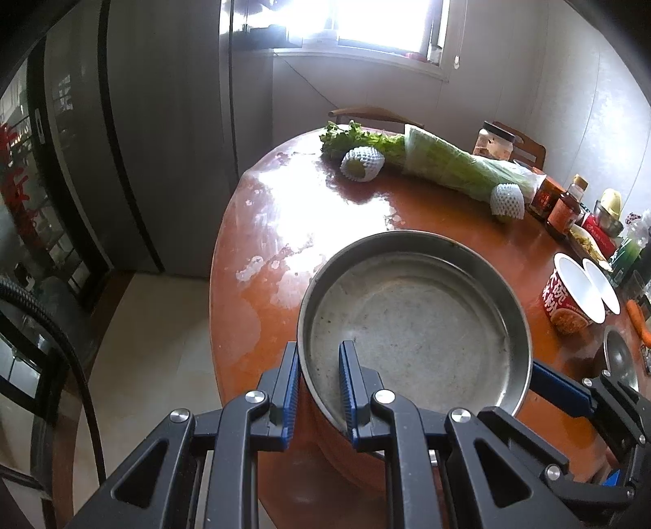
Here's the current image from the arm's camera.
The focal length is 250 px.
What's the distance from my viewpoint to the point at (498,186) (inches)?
12.2
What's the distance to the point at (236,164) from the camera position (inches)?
30.4
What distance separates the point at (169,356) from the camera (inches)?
34.5
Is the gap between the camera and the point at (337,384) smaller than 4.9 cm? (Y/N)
N.
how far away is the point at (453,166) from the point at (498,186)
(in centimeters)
8.4
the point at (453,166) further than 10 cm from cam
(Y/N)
Y.
